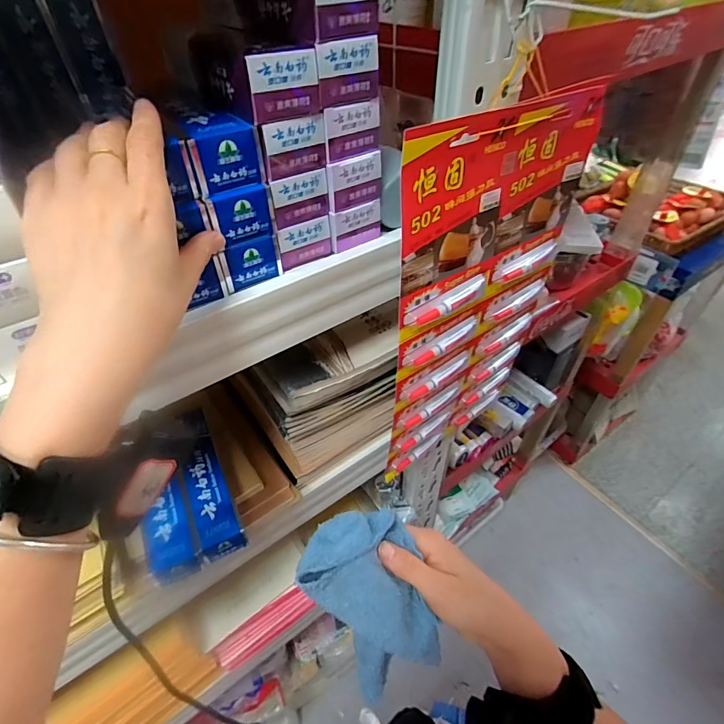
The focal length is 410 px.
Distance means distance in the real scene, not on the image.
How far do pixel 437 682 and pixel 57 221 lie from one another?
63.4 centimetres

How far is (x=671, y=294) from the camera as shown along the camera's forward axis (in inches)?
46.01

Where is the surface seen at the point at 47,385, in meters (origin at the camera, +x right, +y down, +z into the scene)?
(-0.139, 0.011, 0.184)

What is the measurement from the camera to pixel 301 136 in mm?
282

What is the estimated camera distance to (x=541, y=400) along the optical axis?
1.051 meters

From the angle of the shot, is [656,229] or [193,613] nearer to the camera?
[193,613]

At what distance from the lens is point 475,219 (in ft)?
1.190

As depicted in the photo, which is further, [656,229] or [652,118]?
[656,229]

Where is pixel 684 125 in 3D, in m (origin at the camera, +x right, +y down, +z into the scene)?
(0.592, -0.434, 0.759)

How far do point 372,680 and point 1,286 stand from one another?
1.235 feet

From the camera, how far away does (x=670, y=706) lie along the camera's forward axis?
4.141 ft

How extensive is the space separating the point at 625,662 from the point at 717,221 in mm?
1503

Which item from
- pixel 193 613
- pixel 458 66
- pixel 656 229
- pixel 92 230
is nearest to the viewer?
pixel 92 230

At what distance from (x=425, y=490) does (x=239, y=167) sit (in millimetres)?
656

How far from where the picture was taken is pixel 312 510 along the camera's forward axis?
530mm

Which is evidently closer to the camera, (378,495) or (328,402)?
(328,402)

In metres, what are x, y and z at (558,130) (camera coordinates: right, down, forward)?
(0.178, -0.208, 0.374)

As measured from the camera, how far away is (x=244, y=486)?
494mm

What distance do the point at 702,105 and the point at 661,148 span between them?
0.083 meters

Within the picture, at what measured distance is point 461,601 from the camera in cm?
30.0

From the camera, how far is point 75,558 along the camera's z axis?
21.1 centimetres

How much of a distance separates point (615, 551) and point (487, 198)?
1.702 m

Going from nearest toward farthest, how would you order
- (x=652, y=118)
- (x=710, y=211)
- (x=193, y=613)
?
(x=193, y=613) → (x=652, y=118) → (x=710, y=211)
